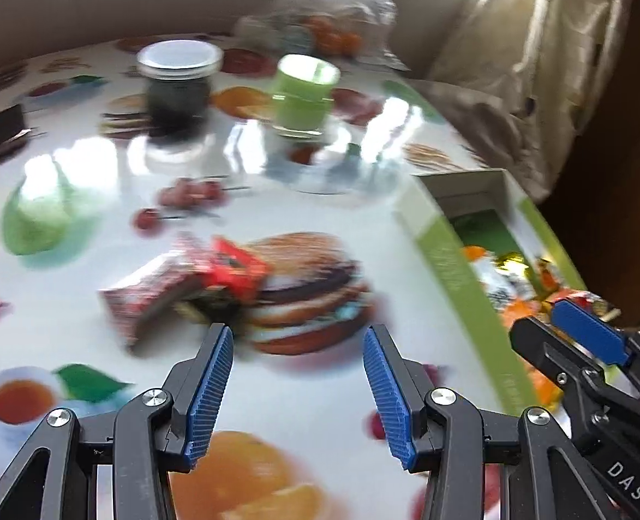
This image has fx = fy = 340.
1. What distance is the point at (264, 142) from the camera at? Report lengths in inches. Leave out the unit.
10.9
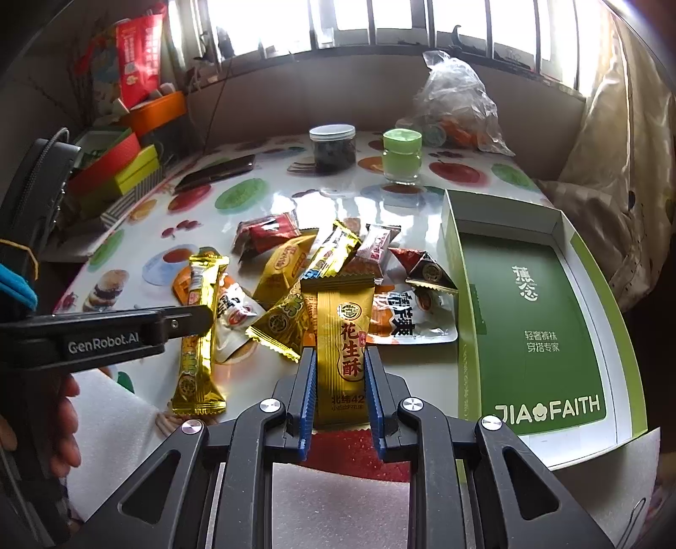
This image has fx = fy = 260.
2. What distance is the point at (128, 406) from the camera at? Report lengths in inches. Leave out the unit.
5.5
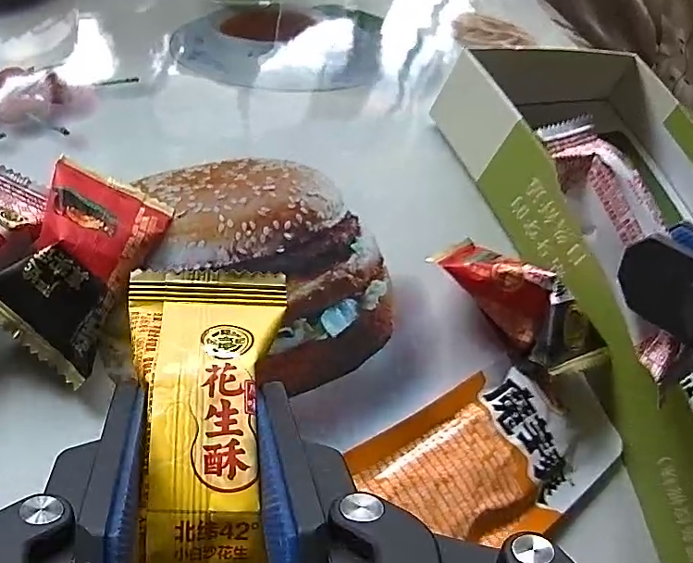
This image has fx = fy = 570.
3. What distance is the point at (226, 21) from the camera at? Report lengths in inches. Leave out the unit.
9.0
